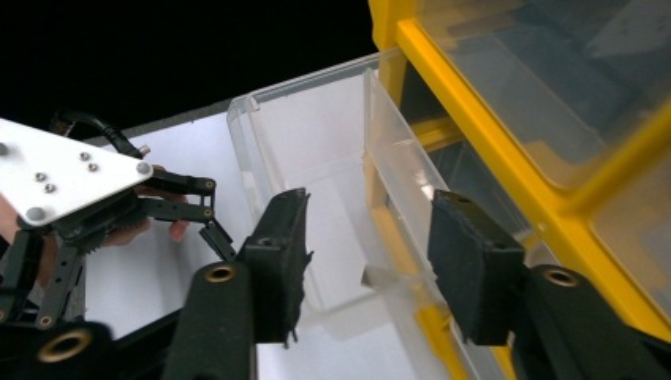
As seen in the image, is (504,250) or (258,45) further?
(258,45)

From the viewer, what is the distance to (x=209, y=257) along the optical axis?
34.3cm

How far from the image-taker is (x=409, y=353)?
0.29m

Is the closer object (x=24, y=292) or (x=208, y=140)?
(x=24, y=292)

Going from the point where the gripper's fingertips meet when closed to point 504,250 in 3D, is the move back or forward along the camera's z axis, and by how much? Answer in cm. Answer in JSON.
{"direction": "back", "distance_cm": 4.2}

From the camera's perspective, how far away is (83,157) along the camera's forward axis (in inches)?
7.38

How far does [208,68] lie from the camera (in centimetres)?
66.3

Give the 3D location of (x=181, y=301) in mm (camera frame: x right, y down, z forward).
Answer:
(-144, 105, 321)

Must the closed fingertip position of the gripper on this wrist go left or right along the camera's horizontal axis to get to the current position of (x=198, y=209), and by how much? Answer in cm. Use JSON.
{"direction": "left", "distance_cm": 11.0}

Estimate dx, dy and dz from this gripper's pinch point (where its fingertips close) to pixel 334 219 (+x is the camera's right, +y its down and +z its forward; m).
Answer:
(-0.009, 0.025, 0.250)

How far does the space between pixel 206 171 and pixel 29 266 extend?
8.20 inches

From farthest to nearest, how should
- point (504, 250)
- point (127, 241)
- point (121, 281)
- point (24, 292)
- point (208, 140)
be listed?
point (208, 140)
point (121, 281)
point (127, 241)
point (24, 292)
point (504, 250)

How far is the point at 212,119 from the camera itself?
17.47 inches

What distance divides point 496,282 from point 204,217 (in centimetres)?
22.6

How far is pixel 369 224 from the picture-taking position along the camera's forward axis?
357 mm

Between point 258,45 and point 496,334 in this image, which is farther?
point 258,45

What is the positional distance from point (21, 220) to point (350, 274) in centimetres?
24.6

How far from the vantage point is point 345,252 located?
341mm

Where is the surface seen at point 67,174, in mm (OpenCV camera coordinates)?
(-144, -8, 184)

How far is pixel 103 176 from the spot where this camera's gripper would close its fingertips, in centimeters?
15.9

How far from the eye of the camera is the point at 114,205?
22.8 centimetres

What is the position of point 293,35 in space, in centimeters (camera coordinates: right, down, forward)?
(-8.1, -30.4, 67.7)

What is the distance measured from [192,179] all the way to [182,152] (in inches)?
7.14

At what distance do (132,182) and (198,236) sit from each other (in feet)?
0.56

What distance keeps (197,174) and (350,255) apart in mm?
203

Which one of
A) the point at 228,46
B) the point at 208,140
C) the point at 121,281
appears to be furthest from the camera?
the point at 228,46

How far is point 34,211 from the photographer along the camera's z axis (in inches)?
6.87
